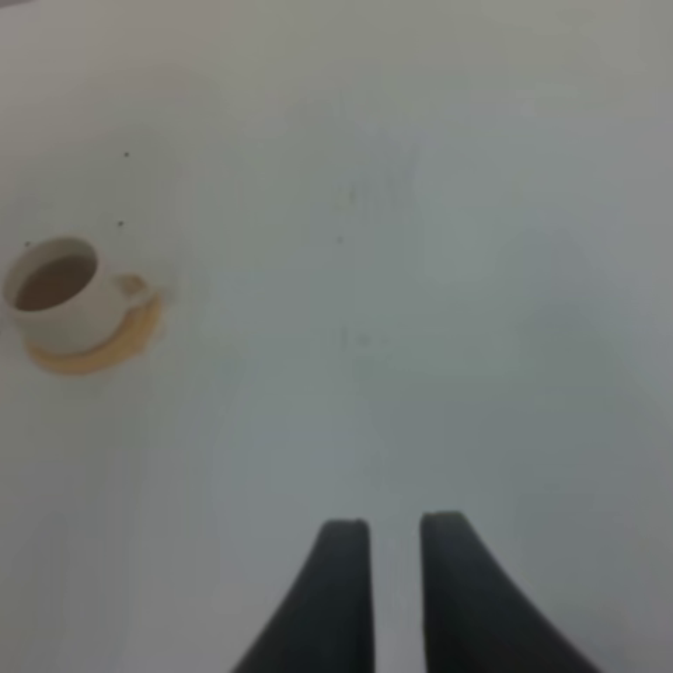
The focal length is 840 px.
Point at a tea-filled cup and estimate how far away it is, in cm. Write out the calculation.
Location: (62, 293)
Edge pixels: (26, 251), (111, 336)
Apparent size = √((111 - 26)² + (336 - 251)²) = 120 px
Actual size ≈ 6.6 cm
Distance from the camera = focal length × actual size / apparent size = 840 × 6.6 / 120 = 46.2 cm
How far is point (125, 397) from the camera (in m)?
0.451
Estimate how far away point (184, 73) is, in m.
0.626
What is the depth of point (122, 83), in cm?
62.7
